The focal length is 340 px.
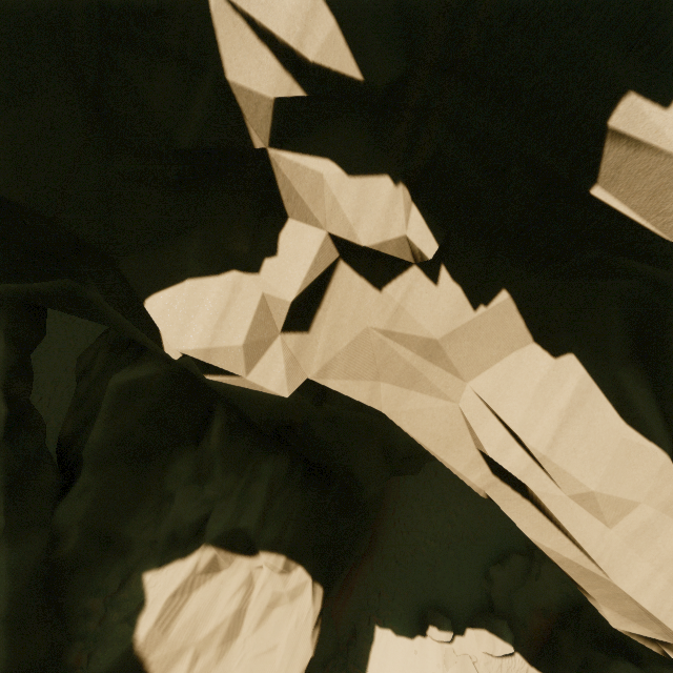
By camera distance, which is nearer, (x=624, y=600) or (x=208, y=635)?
(x=624, y=600)

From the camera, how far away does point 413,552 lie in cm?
1762

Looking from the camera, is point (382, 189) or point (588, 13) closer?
point (588, 13)

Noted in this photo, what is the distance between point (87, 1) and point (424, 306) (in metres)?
4.85

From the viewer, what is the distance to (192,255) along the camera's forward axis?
409 cm

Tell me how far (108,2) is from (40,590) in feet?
37.3

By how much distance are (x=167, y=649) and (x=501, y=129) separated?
43.9 ft

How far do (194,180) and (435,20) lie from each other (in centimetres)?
297

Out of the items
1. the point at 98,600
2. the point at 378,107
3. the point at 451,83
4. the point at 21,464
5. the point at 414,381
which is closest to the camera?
the point at 451,83

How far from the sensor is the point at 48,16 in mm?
3600

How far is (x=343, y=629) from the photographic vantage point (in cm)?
1530

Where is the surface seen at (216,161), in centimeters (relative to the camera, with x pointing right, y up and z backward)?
(-136, 198, -380)

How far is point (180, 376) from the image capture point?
371 inches

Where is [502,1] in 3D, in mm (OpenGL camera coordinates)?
(1410, 2852, -2865)

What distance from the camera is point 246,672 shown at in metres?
10.0

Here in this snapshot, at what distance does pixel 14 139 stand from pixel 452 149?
489 centimetres

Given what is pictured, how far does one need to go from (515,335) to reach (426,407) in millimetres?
1542

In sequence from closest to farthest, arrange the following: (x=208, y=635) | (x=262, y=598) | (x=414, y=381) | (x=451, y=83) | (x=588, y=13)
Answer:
(x=588, y=13) < (x=451, y=83) < (x=414, y=381) < (x=208, y=635) < (x=262, y=598)

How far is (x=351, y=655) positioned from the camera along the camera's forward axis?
15070 mm

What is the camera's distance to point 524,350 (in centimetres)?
445

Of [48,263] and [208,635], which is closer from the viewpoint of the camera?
[48,263]

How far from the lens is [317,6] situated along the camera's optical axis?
2977 millimetres

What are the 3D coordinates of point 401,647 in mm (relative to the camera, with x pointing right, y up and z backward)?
(2932, -14090, -15258)
